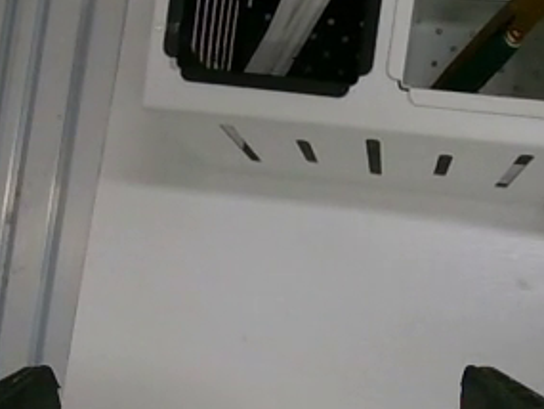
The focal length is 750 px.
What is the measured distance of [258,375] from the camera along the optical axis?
412 mm

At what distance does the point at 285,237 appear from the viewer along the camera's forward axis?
0.42 metres

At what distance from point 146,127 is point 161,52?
13.8 cm

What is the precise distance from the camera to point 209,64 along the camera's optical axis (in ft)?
1.17

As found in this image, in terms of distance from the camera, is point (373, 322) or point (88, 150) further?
point (88, 150)

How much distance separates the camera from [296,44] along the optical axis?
35.6cm

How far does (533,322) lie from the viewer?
39.4cm

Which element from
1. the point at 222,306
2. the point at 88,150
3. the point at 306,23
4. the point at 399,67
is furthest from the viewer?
the point at 88,150

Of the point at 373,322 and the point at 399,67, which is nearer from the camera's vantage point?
the point at 399,67

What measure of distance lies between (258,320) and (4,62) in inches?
9.67

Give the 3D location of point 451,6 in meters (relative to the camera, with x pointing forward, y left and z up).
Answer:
(0.389, -0.090, 0.098)

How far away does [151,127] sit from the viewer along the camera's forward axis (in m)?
0.45

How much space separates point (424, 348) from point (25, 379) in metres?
0.30

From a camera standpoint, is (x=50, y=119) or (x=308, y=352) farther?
(x=50, y=119)

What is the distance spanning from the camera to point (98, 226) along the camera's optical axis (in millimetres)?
441

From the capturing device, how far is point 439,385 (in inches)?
15.58

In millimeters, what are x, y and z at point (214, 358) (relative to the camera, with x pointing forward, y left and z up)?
(417, 32, -87)

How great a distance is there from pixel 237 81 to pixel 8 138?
23.5 centimetres

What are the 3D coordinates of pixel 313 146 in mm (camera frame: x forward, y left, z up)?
(339, -19, 25)

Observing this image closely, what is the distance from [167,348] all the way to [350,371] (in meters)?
0.10

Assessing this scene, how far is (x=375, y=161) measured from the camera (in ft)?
1.16

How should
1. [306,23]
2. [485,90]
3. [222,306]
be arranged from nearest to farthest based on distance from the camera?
[306,23]
[485,90]
[222,306]

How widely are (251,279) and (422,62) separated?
149 millimetres
